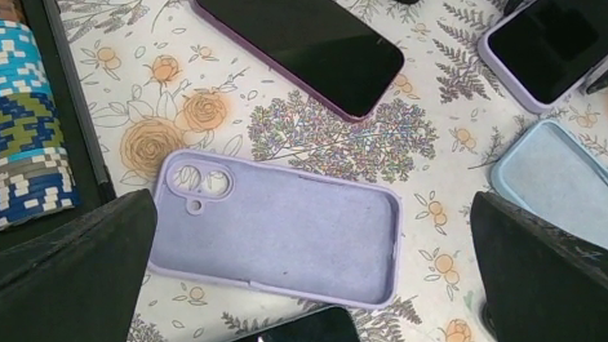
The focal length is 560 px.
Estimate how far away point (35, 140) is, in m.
0.263
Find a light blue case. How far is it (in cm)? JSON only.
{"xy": [549, 174], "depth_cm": 40.0}
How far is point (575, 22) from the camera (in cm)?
44.9
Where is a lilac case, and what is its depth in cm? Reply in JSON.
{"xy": [293, 235], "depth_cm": 33.8}
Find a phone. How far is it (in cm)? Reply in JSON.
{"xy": [260, 3], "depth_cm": 39.0}
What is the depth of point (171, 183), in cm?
33.3
